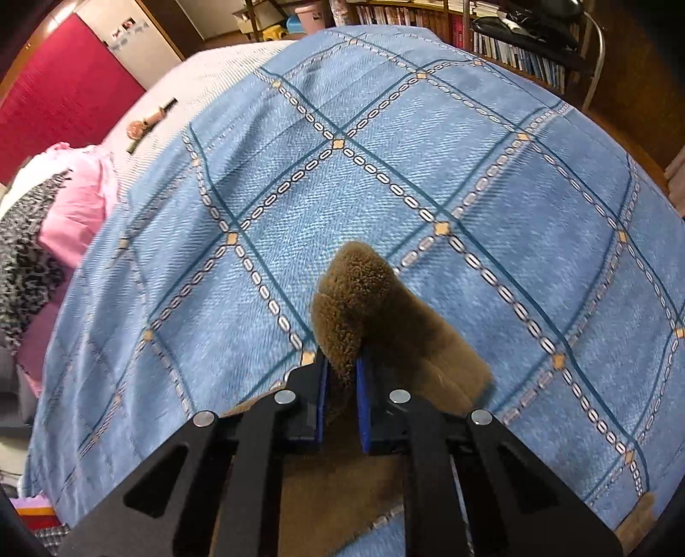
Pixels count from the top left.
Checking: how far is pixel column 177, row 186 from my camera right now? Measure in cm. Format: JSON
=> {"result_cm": 25.0}
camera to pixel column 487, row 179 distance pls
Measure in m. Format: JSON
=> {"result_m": 0.174}
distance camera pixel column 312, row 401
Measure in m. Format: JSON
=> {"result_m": 0.075}
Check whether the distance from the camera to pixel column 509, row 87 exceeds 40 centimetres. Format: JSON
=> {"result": false}
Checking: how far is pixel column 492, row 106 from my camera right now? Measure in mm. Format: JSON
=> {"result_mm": 192}
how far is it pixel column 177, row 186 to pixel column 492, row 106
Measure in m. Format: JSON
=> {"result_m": 0.352}
